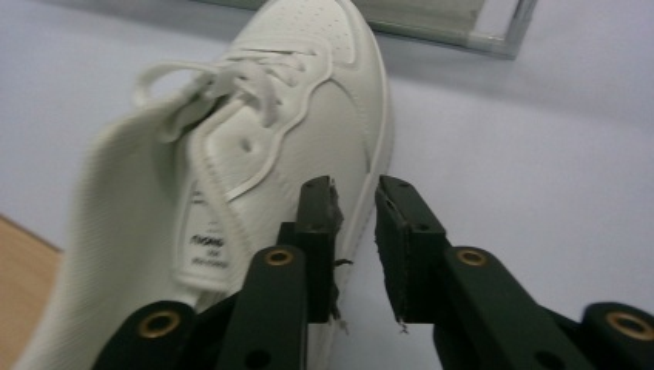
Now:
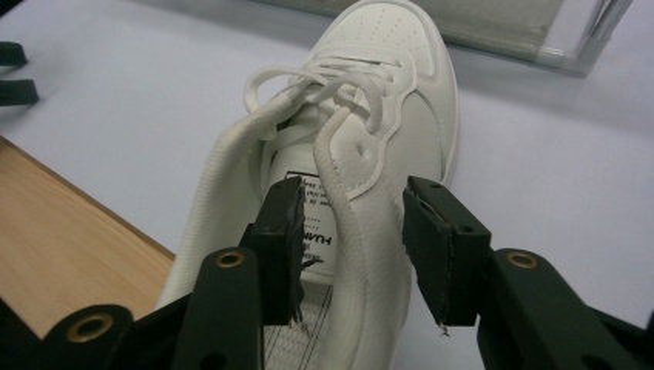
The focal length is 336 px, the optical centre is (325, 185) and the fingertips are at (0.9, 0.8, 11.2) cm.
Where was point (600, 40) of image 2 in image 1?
[523, 21]
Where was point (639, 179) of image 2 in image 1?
[568, 157]
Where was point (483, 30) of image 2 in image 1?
[415, 17]
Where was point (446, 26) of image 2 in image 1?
[378, 15]
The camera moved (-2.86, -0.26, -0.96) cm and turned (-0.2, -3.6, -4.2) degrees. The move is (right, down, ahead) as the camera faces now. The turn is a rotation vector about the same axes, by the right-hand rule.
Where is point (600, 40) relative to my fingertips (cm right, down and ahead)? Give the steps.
Same point in image 1: (523, 21)
Lens distortion: small
Without the rotation = (523, 21) rotated by (0.2, 3.6, 4.2) degrees = (565, 29)
Shift in x = 565 - 600 = -35 px
Pixels from centre = 565 - 325 = 240 px
Depth = (focal length * move right - pixels from centre * move ahead) / shift = (336 * (-2.86) - 240 * (-0.96)) / (-35) = (-960.96 - (-230.4)) / (-35) = -730.56 / (-35) = 20.9 cm
Right of the camera ~ 17.3 cm
Down from the camera ~ -9.1 cm
From the fingertips = (right, down, depth) - fingertips = (17.3, -9.1, 20.9) - (0.9, 0.8, 11.2) = (16.4, -9.9, 9.7) cm
Would the fingertips close on that exact spot? no
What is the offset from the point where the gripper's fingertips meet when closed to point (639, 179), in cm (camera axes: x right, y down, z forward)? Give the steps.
Same point in image 1: (568, 157)
Lens distortion: small
Without the rotation = (568, 157) rotated by (0.2, 3.6, 4.2) degrees = (603, 174)
Shift in x = 603 - 639 = -36 px
Pixels from centre = 603 - 325 = 278 px
Depth = (focal length * move right - pixels from centre * move ahead) / shift = (336 * (-2.86) - 278 * (-0.96)) / (-36) = (-960.96 - (-266.88)) / (-36) = -694.08 / (-36) = 19.3 cm
Right of the camera ~ 18.2 cm
Down from the camera ~ -0.4 cm
From the fingertips = (right, down, depth) - fingertips = (18.2, -0.4, 19.3) - (0.9, 0.8, 11.2) = (17.3, -1.2, 8.1) cm
Would the fingertips close on that exact spot? no
